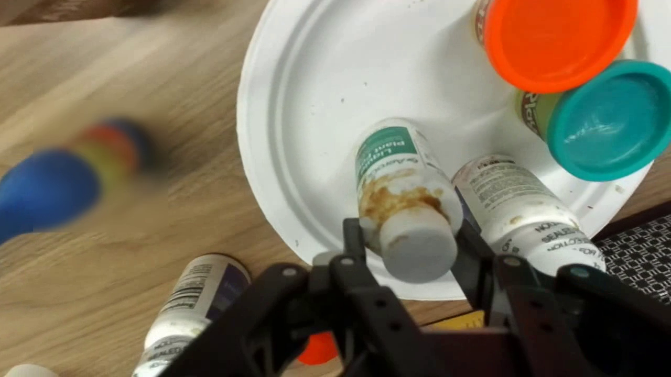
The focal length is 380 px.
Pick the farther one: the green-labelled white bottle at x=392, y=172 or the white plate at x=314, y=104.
the white plate
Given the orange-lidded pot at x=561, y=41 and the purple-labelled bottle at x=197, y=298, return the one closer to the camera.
the orange-lidded pot
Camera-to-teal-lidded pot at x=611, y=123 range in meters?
around 0.163 meters
